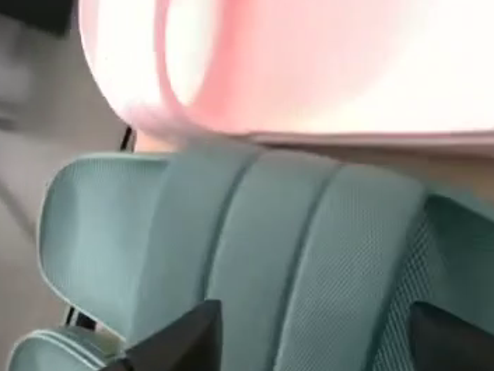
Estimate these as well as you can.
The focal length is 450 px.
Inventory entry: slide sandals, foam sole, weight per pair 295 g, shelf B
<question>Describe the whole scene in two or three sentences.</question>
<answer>This is a blurry close-up of what look like slide sandals, with a grey-green one that has a wide ribbed strap in the middle and a pink one above it. Part of another grey-green item shows at the lower left, and a grey surface is visible on the left. Two dark, blurred gripper fingers reach in from the bottom edge.</answer>
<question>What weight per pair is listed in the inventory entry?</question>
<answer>295 g</answer>
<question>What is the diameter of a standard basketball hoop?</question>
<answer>18 inches (about 46 cm)</answer>
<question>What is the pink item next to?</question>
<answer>It is next to the grey-green slide with the ribbed strap.</answer>
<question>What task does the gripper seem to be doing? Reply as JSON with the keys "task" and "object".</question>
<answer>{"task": "reaching toward footwear, probably to pick it up", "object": "grey-green slide sandal"}</answer>
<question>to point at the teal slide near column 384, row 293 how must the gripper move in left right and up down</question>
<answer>The offset is 1.5 centimetres right and 0.8 centimetres up.</answer>
